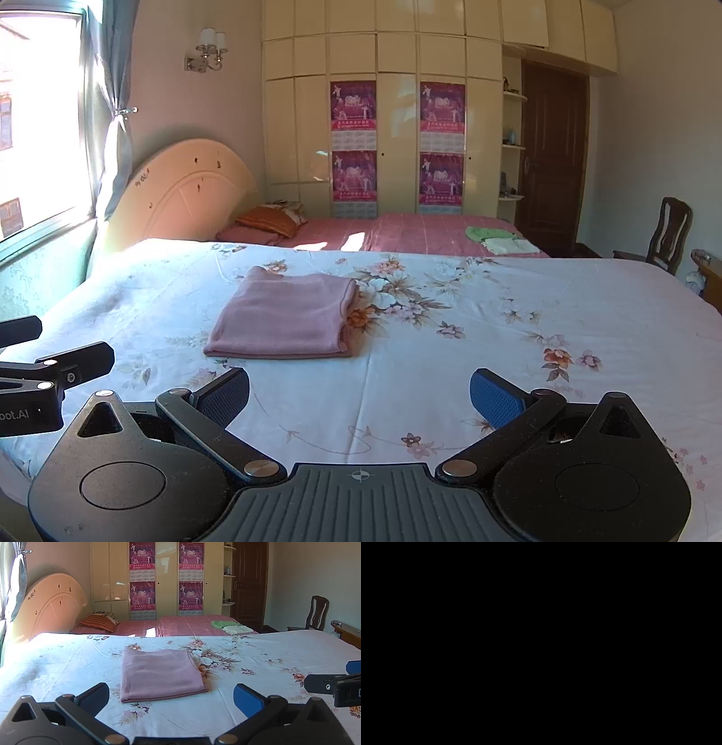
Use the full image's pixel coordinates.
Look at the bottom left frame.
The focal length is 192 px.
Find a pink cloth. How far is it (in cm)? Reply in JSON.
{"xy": [161, 675], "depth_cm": 56.9}
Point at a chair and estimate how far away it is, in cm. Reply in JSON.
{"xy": [317, 614], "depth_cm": 226.6}
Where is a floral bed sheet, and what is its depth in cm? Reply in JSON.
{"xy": [254, 660], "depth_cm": 71.1}
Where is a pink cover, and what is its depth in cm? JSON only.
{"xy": [177, 625], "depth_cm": 203.8}
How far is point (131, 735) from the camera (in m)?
0.372
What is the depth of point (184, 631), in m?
1.828
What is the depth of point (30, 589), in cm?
106.8
